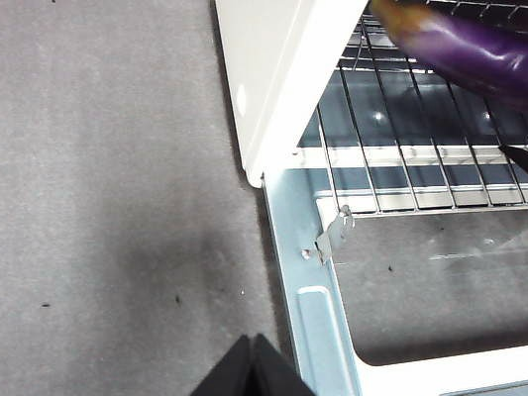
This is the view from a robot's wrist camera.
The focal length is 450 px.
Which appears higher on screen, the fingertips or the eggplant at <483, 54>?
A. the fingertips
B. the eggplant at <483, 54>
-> B
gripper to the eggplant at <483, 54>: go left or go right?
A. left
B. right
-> B
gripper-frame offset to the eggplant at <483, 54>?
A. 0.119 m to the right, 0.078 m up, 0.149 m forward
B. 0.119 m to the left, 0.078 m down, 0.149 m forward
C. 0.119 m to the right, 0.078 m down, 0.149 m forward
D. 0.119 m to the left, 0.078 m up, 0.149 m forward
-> A
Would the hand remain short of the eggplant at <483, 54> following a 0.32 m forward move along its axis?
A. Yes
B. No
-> B
